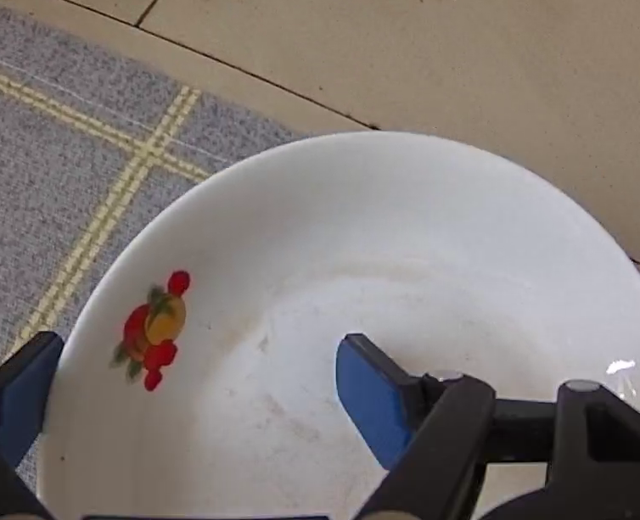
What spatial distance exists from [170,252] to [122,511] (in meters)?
0.063

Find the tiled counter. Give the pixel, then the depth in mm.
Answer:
[467,33], 277 mm

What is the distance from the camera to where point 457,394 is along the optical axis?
0.101 meters

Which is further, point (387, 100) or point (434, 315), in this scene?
point (387, 100)

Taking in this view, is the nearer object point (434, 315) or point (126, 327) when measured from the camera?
point (126, 327)

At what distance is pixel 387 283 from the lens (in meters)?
0.174

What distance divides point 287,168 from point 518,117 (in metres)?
0.149

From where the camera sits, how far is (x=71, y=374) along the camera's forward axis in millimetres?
127

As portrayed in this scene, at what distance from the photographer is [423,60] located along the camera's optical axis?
0.263 meters

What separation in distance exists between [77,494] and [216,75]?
0.165 metres

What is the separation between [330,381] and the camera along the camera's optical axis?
164mm

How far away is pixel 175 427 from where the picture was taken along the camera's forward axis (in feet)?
0.491

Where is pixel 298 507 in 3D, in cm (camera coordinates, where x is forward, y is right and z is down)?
(15.5, -0.4, 6.4)

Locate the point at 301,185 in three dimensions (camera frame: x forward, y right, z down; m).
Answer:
(0.161, -0.005, -0.019)

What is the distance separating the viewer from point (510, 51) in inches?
11.03

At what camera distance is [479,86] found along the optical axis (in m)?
0.266

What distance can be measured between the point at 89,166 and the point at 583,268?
0.532 ft
